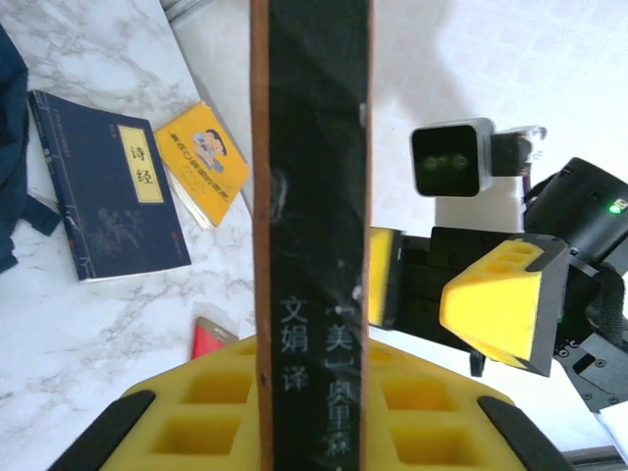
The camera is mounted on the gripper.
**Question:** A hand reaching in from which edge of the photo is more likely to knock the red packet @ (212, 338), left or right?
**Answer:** Left.

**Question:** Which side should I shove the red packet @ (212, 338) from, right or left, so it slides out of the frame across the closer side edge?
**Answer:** Right.

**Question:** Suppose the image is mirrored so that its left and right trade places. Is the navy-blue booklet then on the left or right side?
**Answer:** Right.

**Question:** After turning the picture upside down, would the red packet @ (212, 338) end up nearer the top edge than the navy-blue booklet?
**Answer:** Yes.

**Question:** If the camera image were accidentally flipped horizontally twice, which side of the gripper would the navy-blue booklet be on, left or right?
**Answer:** Left.

